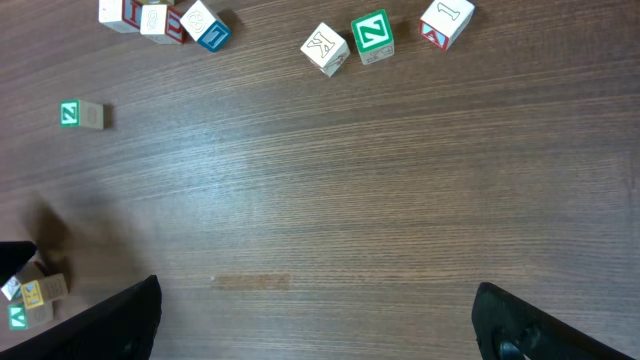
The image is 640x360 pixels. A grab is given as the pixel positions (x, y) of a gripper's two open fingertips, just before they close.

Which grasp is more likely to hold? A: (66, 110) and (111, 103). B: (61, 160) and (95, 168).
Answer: A

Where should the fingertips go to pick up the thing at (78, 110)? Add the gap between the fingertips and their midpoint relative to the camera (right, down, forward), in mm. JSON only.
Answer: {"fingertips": [[79, 148], [106, 89]], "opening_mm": 78, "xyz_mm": [-260, -70, 373]}

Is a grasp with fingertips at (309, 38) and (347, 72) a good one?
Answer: Yes

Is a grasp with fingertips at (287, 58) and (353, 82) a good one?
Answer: Yes

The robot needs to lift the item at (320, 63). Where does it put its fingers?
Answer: [[304, 32], [352, 77]]

